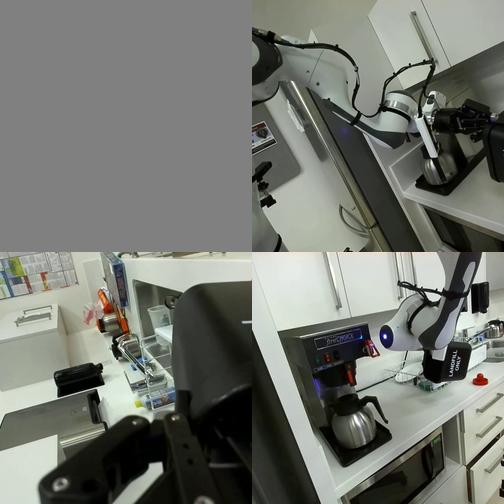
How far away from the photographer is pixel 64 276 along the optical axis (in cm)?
209.5

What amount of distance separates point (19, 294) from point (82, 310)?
1.661 ft

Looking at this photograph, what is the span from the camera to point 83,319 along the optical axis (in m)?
2.302

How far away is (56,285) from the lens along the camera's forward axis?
210.9 cm

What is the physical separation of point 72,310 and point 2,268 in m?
0.573

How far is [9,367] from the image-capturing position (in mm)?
1560

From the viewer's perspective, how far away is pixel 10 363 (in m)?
1.550

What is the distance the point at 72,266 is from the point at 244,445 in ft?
7.333

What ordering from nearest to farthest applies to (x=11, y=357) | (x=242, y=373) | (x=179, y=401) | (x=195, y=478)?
(x=195, y=478) < (x=242, y=373) < (x=179, y=401) < (x=11, y=357)

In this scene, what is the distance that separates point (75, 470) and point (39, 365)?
1596 millimetres

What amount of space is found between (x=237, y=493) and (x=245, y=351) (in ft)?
0.231

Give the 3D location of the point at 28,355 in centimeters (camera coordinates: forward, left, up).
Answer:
(156.1, 57.6, 13.2)

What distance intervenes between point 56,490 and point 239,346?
10.7 cm

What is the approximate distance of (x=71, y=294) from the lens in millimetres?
2170

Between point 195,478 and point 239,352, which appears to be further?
point 239,352

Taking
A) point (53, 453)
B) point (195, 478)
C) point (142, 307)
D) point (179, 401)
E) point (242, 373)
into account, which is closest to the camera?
point (195, 478)

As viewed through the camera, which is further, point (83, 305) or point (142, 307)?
point (83, 305)

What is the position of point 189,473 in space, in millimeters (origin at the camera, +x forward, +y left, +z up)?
(83, -21, -31)

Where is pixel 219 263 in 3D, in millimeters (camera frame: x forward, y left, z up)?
(521, -192, 236)

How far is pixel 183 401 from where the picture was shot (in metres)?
0.142

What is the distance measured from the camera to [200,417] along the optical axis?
0.120 meters

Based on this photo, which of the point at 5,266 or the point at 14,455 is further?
the point at 5,266

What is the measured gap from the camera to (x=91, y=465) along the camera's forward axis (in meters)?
0.096
